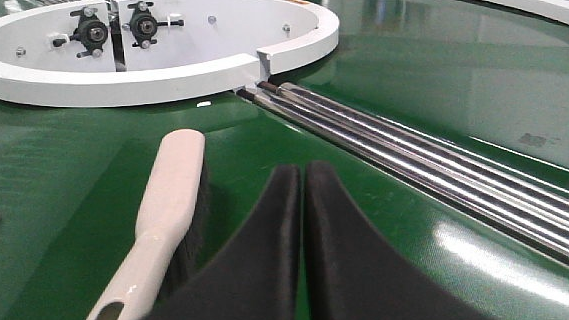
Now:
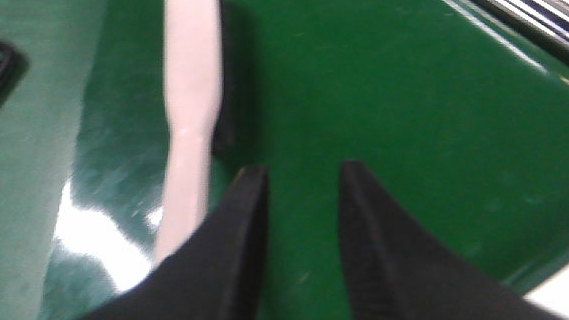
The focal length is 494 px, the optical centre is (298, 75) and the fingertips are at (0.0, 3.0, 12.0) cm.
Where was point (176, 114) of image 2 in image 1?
[144, 223]
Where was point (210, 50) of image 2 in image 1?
[189, 184]
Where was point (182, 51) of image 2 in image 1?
[162, 184]
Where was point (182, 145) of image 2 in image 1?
[144, 241]
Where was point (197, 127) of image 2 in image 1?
[163, 231]
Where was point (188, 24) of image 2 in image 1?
[173, 167]
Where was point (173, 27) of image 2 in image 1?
[159, 169]
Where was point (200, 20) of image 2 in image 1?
[185, 165]
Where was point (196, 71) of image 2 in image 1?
[172, 196]
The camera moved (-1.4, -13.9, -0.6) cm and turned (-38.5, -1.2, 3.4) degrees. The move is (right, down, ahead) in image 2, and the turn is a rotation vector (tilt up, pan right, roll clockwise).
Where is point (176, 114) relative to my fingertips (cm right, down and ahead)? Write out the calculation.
In image 1: (144, 223)
Lens distortion: small
Without the rotation = (144, 223) rotated by (38.5, 1.2, -3.4) degrees = (151, -113)
Parallax in y = -113 - 114 = -227 px
Pixels from centre = -113 - 75 = -188 px
Depth = (focal length · move down - pixels from centre · move ahead) / parallax = (494 · (-13.9) - (-188) · (-0.6)) / (-227) = (-6866.6 - 112.8) / (-227) = -6979.4 / (-227) = 30.7 cm
Right of the camera = (x - centre x) · depth / focal length = (176 - 298) · 30.7 / 494 = -7.6 cm
Down from the camera = (y - centre y) · depth / focal length = (114 - 75) · 30.7 / 494 = 2.4 cm
From the fingertips = (right, down, depth) - fingertips = (-7.6, 2.4, 30.7) - (0.0, 3.0, 12.0) = (-7.6, -0.6, 18.7) cm
Between the fingers? no
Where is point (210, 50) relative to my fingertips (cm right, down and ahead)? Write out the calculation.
In image 1: (189, 184)
Lens distortion: small
Without the rotation = (189, 184) rotated by (38.5, 1.2, -3.4) degrees = (188, -159)
Parallax in y = -159 - 50 = -209 px
Pixels from centre = -159 - 75 = -234 px
Depth = (focal length · move down - pixels from centre · move ahead) / parallax = (494 · (-13.9) - (-234) · (-0.6)) / (-209) = (-6866.6 - 140.4) / (-209) = -7007 / (-209) = 33.5 cm
Right of the camera = (x - centre x) · depth / focal length = (210 - 298) · 33.5 / 494 = -6.0 cm
Down from the camera = (y - centre y) · depth / focal length = (50 - 75) · 33.5 / 494 = -1.7 cm
From the fingertips = (right, down, depth) - fingertips = (-6.0, -1.7, 33.5) - (0.0, 3.0, 12.0) = (-6.0, -4.7, 21.5) cm
Between the fingers? no
